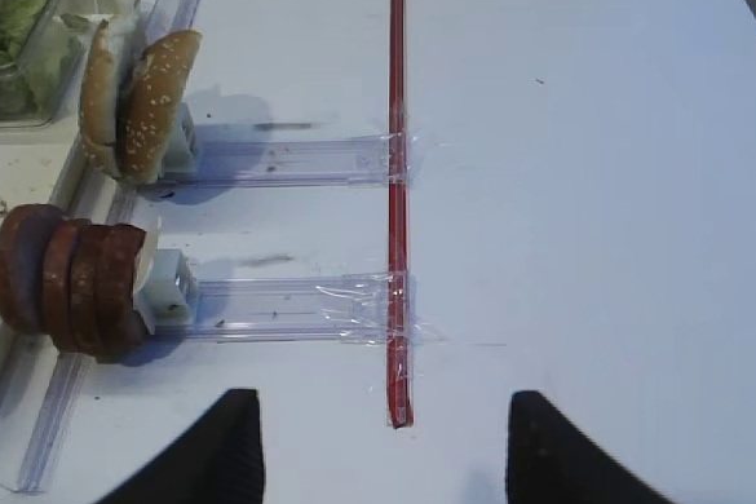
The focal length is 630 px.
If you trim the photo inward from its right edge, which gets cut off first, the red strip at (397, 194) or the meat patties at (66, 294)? The red strip
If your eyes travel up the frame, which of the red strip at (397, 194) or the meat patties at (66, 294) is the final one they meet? The red strip
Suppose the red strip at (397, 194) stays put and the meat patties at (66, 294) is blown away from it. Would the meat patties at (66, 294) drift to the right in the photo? No
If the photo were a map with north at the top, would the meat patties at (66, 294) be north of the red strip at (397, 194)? No
